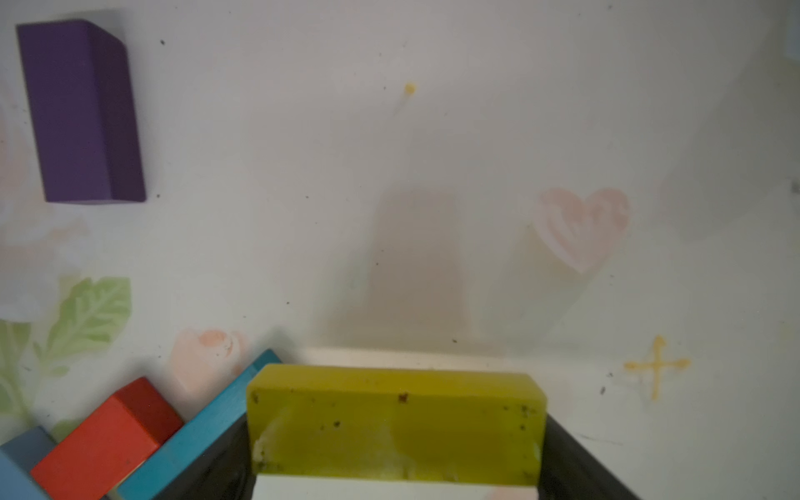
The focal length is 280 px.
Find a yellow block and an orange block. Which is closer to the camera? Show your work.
Yellow block: at (337, 422), depth ~ 7.5 cm
Orange block: at (131, 424), depth ~ 12.3 cm
Compare the depths: 7.5 < 12.3
Closer to the camera: yellow block
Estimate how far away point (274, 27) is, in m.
0.112
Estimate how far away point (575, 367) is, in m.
0.123
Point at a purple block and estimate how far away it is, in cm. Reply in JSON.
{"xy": [73, 58], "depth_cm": 10.6}
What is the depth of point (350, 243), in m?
0.121
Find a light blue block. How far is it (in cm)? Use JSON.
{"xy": [159, 471], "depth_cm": 12.5}
